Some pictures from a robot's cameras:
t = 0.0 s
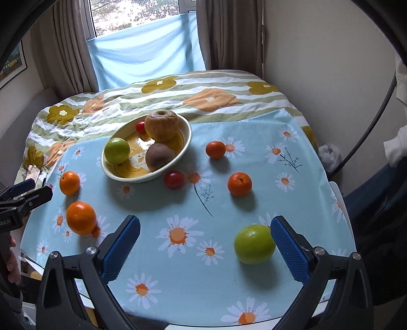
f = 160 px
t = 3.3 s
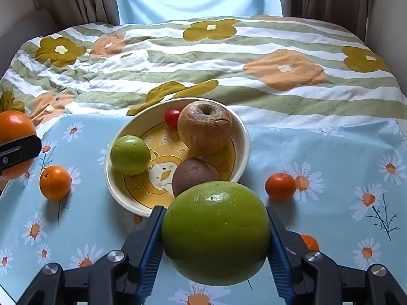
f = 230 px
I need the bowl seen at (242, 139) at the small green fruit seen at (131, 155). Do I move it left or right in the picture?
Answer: Left
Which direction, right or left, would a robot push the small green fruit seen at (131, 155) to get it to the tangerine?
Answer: Right
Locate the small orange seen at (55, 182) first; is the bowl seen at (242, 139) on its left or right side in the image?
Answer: Right
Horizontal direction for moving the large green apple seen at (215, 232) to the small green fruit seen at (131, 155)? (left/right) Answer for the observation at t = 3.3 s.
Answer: Left
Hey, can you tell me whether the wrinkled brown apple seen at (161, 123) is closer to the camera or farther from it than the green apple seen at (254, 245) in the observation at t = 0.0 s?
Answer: Farther
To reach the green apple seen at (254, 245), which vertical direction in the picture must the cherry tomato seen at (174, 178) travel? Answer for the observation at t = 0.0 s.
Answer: Down
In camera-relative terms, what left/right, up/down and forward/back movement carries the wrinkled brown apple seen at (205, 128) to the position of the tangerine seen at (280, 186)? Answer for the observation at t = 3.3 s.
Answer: 3.4 in right / 2.7 in down / 0.7 in back
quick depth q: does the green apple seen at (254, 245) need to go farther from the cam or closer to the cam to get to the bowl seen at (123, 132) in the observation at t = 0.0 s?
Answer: Farther
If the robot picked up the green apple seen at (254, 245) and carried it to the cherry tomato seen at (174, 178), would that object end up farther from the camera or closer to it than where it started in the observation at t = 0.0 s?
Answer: Farther
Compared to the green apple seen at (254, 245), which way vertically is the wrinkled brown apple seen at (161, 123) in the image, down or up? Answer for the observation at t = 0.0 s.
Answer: Up
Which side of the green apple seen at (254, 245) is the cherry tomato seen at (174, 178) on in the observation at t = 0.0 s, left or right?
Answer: Left
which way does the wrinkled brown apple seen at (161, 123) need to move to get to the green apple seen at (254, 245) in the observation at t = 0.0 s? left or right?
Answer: Right
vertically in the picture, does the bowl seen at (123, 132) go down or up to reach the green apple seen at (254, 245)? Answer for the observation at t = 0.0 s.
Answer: Down
